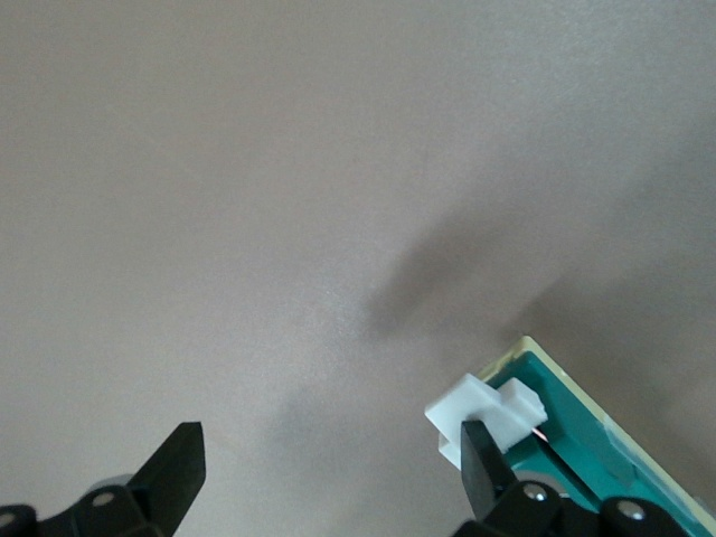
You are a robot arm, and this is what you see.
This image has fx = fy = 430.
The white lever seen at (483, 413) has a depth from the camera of 14.7 centimeters.
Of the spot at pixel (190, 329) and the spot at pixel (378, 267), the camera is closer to the spot at pixel (378, 267).
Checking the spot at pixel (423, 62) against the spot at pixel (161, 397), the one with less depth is the spot at pixel (423, 62).
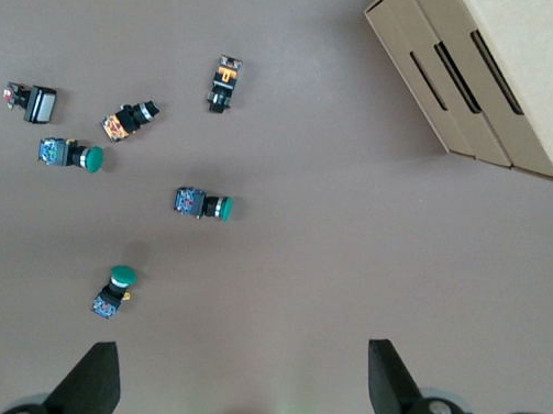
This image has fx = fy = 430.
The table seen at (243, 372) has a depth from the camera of 71.2 centimeters.
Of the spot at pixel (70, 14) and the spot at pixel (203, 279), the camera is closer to the spot at pixel (70, 14).
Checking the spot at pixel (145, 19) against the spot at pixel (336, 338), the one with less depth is the spot at pixel (145, 19).
